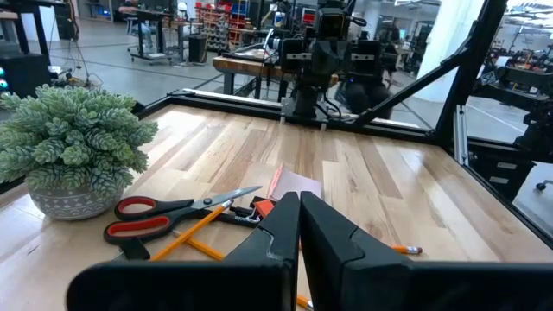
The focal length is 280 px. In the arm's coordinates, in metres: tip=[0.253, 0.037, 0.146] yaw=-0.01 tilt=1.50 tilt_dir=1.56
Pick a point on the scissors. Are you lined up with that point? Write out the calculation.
Scissors: pixel (147, 225)
Spot straight below the gripper: below the picture
Offset right in the picture ~ -0.143 m
Offset up in the picture ~ 0.164 m
Picture right, in the arm's axes = (cos(yaw), sin(yaw)) = (cos(-0.01), sin(-0.01)) = (1.000, -0.010)
Picture up, in the arm's axes = (-sin(yaw), cos(yaw)) = (0.010, 1.000)
Move = offset right * picture right + offset up * picture up = -0.143 * (1.000, -0.010) + 0.164 * (0.010, 1.000) = (-0.141, 0.165) m
Goal = tip + move = (0.253, 0.037) + (-0.141, 0.165) = (0.112, 0.202) m
Distance to move = sqrt((-0.141)**2 + 0.165**2) = 0.217 m
Lined up (within 0.02 m)? 0.217 >= 0.02, so no
